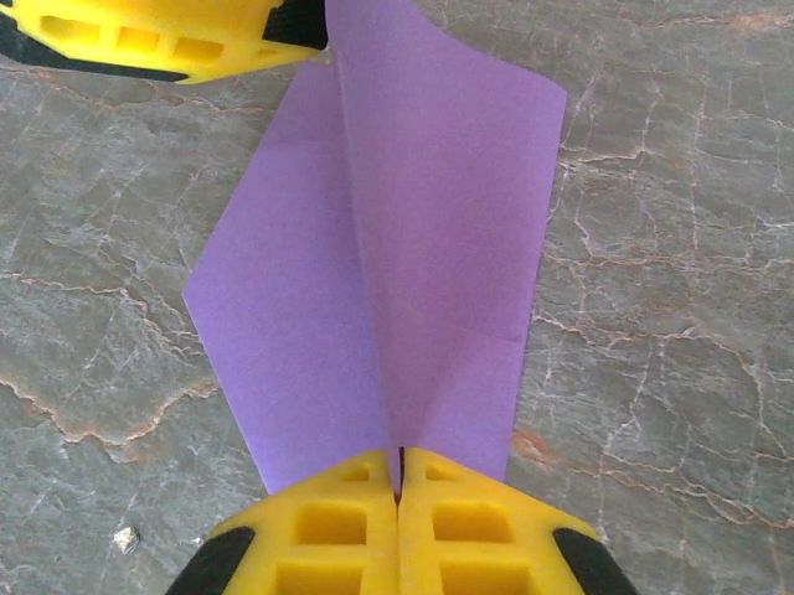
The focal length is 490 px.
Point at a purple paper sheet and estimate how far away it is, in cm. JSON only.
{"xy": [360, 290], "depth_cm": 13.3}
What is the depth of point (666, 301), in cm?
12.4
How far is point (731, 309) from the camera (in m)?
0.121
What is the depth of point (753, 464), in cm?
10.5
